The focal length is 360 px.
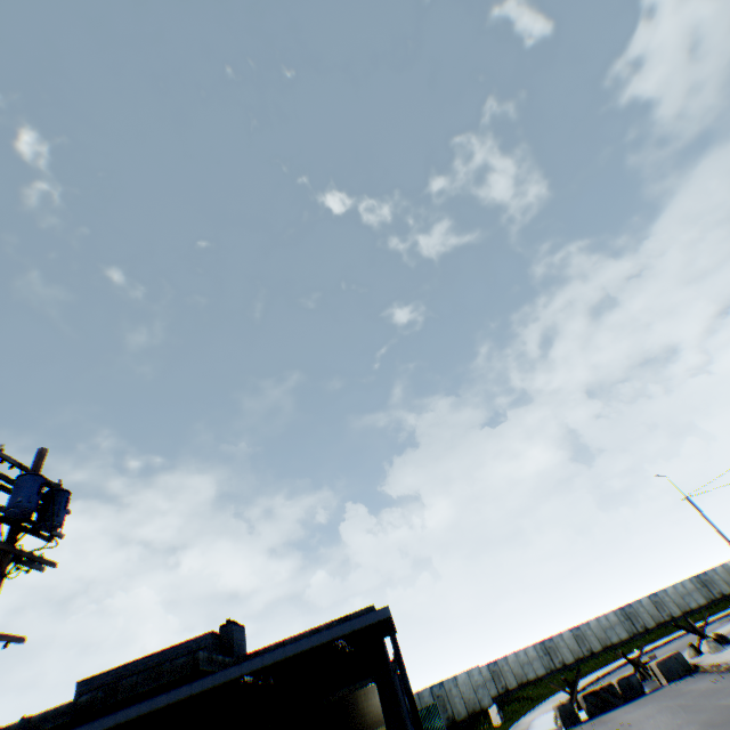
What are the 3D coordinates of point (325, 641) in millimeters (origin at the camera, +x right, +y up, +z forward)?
(-1616, -11355, 14984)

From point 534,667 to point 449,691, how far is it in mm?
16511

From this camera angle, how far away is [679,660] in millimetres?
18359

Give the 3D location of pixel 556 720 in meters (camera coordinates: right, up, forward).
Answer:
(10.41, -19.36, 19.89)

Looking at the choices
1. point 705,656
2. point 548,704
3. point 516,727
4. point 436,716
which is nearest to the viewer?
point 705,656

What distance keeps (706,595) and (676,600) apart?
367 cm

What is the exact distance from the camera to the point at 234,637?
810 inches

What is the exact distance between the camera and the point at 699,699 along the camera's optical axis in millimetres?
13227

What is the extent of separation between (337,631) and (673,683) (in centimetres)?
1618

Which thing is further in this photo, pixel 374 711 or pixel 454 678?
pixel 454 678

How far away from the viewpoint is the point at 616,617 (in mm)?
44531

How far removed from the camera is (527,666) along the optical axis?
139 feet

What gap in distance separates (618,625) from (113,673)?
52634 mm

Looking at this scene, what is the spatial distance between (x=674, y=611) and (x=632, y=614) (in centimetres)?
493

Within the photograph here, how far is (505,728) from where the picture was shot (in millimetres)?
22984

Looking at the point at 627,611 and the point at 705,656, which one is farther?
the point at 627,611

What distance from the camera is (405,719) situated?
18141 millimetres

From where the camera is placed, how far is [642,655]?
30797mm

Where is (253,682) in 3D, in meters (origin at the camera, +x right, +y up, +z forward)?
(-5.42, -15.49, 17.80)

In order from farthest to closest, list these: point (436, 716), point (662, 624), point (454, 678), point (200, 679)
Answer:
point (662, 624) > point (454, 678) > point (436, 716) > point (200, 679)

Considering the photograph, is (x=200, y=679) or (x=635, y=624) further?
(x=635, y=624)

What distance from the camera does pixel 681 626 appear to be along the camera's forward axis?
66.3 feet

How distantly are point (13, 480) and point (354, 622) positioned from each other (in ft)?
43.3
